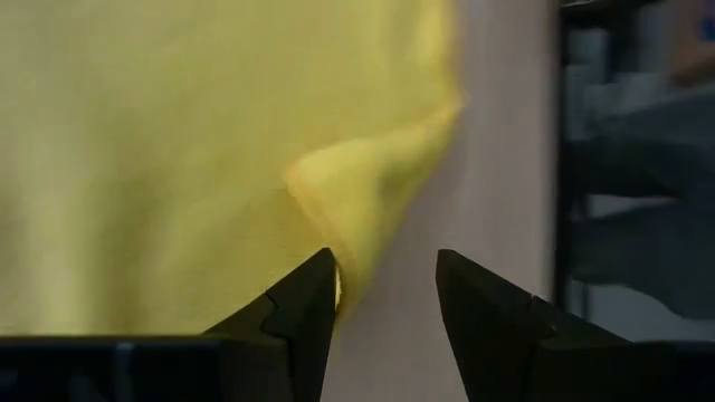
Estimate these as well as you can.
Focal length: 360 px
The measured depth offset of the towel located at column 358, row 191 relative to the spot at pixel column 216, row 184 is 2.1 centimeters.
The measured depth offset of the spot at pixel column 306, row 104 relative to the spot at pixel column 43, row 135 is 3.8 centimeters.
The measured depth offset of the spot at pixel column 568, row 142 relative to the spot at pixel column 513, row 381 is 15.4 centimeters.
